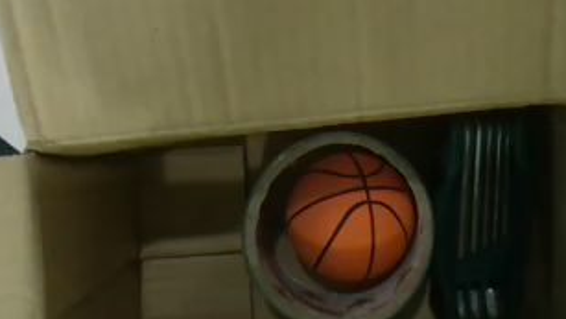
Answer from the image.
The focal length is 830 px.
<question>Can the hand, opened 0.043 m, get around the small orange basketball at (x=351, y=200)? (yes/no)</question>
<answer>no</answer>
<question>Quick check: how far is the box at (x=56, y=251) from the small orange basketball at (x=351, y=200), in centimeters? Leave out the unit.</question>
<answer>12.6</answer>
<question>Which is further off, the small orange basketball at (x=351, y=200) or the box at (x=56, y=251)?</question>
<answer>small orange basketball</answer>
